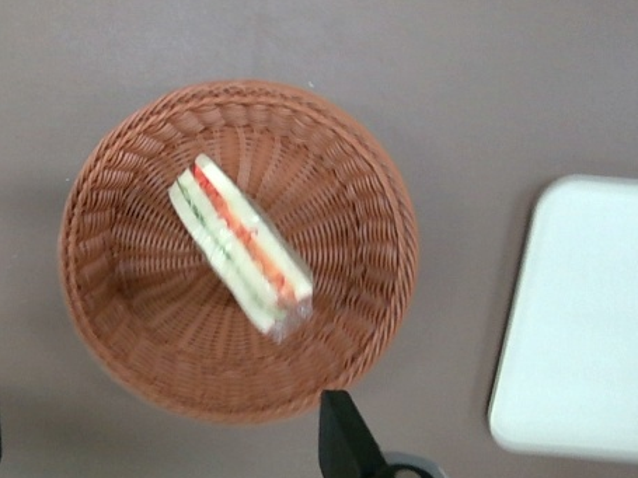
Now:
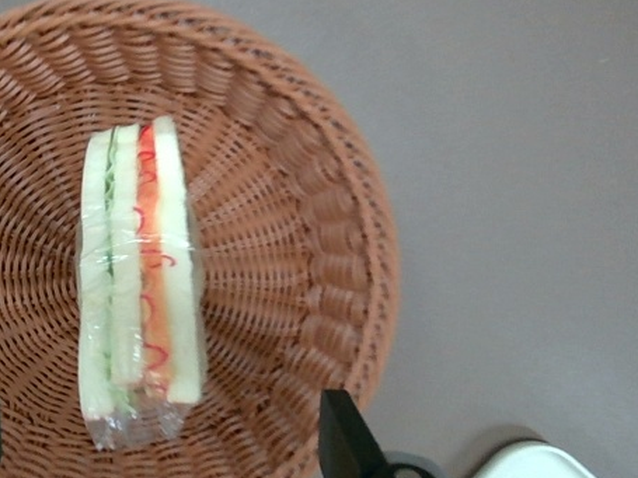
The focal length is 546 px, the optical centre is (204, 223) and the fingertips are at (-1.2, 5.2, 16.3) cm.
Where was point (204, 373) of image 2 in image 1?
[311, 276]
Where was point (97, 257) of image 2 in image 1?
[217, 254]
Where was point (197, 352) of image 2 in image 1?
[298, 268]
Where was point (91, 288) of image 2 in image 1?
[225, 271]
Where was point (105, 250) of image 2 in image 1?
[219, 247]
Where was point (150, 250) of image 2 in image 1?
[241, 233]
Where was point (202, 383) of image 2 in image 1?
[312, 281]
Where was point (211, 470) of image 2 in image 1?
[356, 327]
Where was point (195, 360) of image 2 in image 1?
[299, 272]
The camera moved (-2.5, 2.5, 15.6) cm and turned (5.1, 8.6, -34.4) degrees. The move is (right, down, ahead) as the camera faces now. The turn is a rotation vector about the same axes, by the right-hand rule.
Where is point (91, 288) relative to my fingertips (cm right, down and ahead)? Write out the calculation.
Match in image 1: (225, 271)
Lens distortion: small, but the shift is too small to rely on once the turn is undone
Depth ≈ 23.0 cm
Right of the camera = (x − centre x) × depth / focal length = (91 − 204) × 23.0 / 546 = -4.8 cm
Down from the camera = (y − centre y) × depth / focal length = (288 − 223) × 23.0 / 546 = 2.7 cm
Offset = (right, down, depth) − fingertips = (-4.8, 2.7, 23.0) − (-1.2, 5.2, 16.3) = (-3.6, -2.5, 6.7) cm
Would the fingertips close on that exact spot? no
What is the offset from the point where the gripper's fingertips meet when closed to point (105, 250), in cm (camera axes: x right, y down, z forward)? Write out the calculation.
Match in image 1: (219, 247)
Lens distortion: small
Corrected for the turn = (219, 247) rotated by (-5.1, -8.6, 34.4) degrees = (110, 274)
Shift in y = 274 − 250 = 24 px
Pixels from centre = 274 − 223 = 51 px
Depth = (focal length × move down − pixels from centre × move ahead) / shift = (546 × 2.5 − 51 × 15.6) / 24 = (1365 − 795.6) / 24 = 569.4 / 24 = 23.7 cm
Right of the camera = (x − centre x) × depth / focal length = (105 − 204) × 23.7 / 546 = -4.3 cm
Down from the camera = (y − centre y) × depth / focal length = (250 − 223) × 23.7 / 546 = 1.2 cm
Offset = (right, down, depth) − fingertips = (-4.3, 1.2, 23.7) − (-1.2, 5.2, 16.3) = (-3.1, -4.0, 7.4) cm
Would the fingertips close on that exact spot? no
